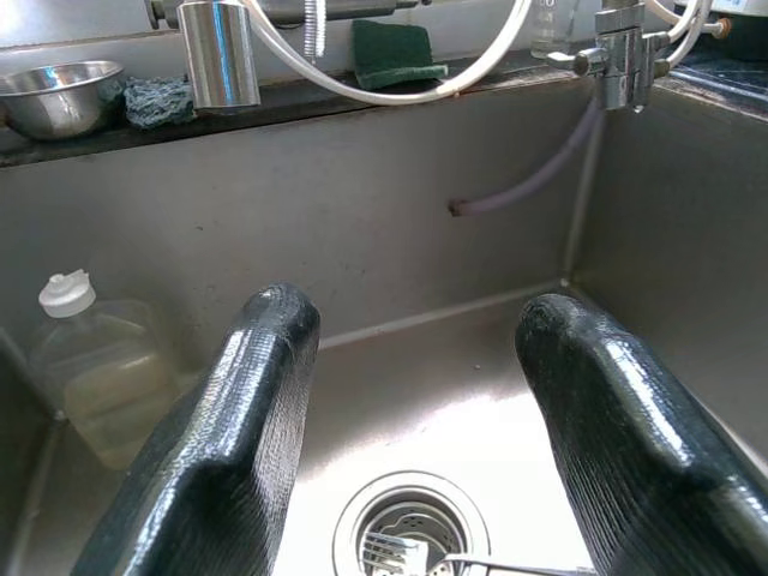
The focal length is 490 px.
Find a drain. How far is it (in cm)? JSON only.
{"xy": [406, 504], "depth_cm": 35.1}
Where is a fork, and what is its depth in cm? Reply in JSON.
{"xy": [399, 555], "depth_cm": 32.4}
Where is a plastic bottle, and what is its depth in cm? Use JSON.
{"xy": [97, 359], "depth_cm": 32.4}
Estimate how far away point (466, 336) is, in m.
0.475
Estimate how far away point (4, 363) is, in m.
0.355
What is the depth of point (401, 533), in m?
0.336
